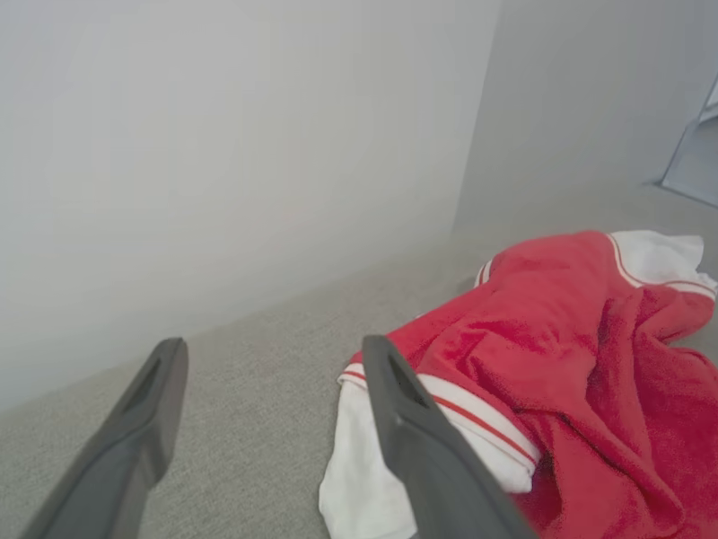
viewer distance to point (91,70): 0.38 metres
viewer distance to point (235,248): 0.55 metres
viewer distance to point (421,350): 0.31 metres
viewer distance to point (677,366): 0.29 metres
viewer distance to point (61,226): 0.41 metres
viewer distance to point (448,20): 0.64 metres
